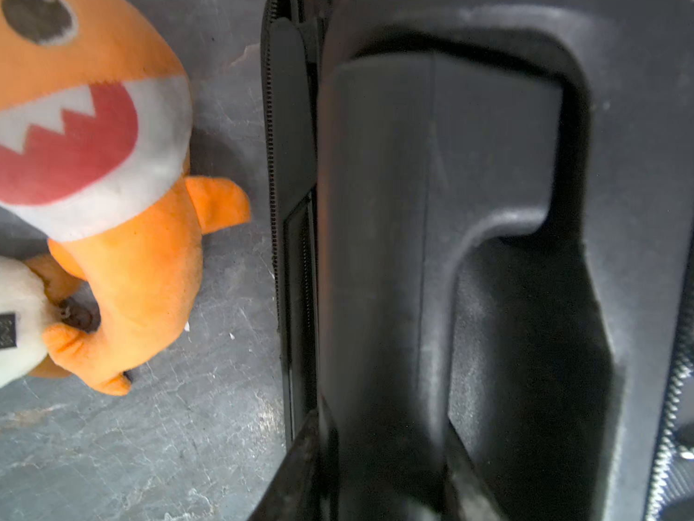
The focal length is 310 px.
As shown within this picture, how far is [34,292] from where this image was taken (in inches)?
8.23

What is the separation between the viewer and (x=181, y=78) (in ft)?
0.57

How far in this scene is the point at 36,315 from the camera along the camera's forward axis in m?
0.21

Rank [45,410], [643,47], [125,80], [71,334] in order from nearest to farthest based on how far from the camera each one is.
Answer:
1. [643,47]
2. [125,80]
3. [71,334]
4. [45,410]

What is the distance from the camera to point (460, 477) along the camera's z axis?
6.9cm

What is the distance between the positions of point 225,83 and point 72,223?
0.13 meters

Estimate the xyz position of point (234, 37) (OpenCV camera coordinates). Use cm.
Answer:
(-7.6, -14.4, 22.2)

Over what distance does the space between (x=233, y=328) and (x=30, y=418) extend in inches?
5.60

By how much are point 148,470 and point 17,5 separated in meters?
0.27

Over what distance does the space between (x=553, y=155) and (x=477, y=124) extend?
0.059 feet

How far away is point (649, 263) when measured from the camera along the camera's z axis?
0.197 ft

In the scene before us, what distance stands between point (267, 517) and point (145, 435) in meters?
0.24

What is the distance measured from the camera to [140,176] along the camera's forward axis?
0.16 metres

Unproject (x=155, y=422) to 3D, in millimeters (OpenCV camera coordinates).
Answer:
(-142, 114, 253)

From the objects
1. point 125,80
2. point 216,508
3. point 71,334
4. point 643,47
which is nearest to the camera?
point 643,47

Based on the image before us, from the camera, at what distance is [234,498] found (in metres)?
0.27

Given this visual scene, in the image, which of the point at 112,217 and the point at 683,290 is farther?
the point at 112,217

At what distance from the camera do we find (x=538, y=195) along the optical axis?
0.191 feet

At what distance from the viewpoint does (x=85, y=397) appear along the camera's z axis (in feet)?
0.80

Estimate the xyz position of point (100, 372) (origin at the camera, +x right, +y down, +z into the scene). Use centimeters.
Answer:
(-15.7, 6.8, 21.9)

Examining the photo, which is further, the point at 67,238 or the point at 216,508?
the point at 216,508

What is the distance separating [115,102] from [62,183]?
0.131 ft

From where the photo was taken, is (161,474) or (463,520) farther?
(161,474)
